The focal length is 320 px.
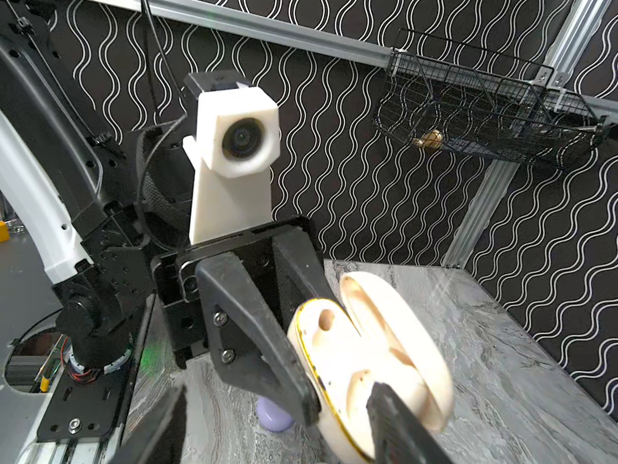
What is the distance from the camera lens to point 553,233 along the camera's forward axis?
688 mm

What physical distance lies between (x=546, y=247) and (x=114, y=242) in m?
0.786

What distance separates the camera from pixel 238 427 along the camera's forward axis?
0.368 m

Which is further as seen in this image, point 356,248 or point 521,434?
point 356,248

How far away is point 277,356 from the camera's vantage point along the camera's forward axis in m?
0.118

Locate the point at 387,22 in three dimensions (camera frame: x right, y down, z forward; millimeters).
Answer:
(133, -342, 554)

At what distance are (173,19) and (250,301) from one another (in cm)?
48.2

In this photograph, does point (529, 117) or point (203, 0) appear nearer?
point (203, 0)

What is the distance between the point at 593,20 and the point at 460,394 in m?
0.682

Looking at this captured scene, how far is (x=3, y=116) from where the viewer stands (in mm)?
245

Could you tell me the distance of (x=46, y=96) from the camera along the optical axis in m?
0.224

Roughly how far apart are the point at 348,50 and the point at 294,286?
1.643 ft

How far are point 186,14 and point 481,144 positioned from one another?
22.55 inches

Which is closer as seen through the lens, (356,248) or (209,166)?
(209,166)

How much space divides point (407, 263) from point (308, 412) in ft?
2.668

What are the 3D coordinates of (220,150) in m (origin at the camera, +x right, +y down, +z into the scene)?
(-0.039, -0.033, 0.133)

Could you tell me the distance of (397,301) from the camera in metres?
0.111

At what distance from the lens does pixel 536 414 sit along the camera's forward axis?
1.677ft

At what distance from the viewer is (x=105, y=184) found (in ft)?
0.785

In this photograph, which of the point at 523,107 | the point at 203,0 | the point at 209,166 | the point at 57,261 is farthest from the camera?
the point at 523,107

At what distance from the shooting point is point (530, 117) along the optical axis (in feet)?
2.285

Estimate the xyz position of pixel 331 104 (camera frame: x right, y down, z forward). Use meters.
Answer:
(0.038, -0.229, 0.602)

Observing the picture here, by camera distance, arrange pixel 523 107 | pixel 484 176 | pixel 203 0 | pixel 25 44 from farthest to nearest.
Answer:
pixel 484 176, pixel 523 107, pixel 203 0, pixel 25 44
